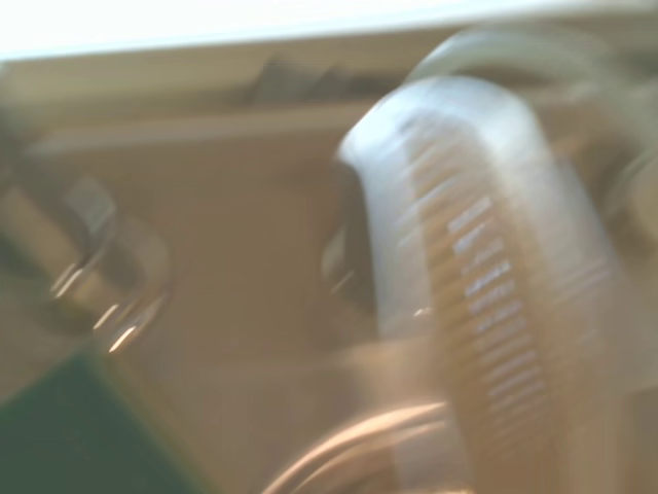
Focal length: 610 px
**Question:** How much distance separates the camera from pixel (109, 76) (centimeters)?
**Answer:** around 33.7 cm

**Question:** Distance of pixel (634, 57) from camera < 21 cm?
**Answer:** no

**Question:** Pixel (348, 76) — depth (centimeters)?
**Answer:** around 36.5 cm

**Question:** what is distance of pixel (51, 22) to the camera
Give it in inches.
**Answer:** around 12.6 in

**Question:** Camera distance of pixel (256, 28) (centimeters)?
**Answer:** around 33.7 cm

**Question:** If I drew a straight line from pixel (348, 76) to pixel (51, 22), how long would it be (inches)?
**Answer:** around 6.3 in

